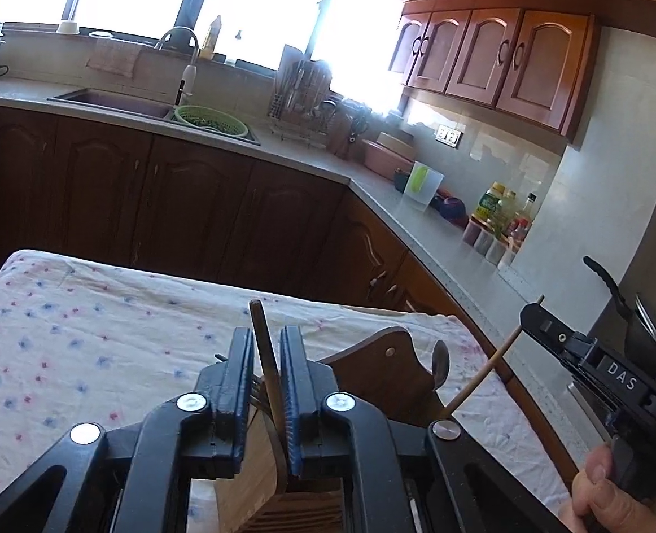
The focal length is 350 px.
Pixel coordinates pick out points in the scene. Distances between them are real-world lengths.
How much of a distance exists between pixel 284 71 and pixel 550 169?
117.1 centimetres

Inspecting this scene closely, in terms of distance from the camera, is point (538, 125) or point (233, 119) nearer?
point (538, 125)

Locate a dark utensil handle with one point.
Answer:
(264,358)

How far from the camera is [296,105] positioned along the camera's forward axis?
1.415m

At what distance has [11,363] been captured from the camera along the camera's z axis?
216 mm

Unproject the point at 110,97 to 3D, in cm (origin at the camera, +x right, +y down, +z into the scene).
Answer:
(-90.0, -72.7, 114.8)

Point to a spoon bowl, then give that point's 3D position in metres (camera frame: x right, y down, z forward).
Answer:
[440, 358], at (0.090, 0.072, 0.258)

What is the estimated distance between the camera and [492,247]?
1071 mm

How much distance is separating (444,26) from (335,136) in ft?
2.539

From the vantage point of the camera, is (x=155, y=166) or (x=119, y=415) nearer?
(x=119, y=415)

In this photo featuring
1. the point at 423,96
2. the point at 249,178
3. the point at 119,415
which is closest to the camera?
the point at 119,415

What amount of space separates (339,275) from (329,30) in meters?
1.368

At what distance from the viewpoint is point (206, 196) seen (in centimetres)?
115.6

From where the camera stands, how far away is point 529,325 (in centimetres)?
20.9

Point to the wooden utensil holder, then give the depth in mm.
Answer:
[279,499], 150 mm

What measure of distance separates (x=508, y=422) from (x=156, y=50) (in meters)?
1.786

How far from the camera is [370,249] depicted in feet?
3.603

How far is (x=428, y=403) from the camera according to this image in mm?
240

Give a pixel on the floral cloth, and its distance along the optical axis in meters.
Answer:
[64,330], 0.285 meters

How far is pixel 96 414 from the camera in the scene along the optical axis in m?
0.235

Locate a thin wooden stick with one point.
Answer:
(483, 371)

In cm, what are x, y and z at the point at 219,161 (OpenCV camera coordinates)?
(-36.3, -35.8, 110.7)
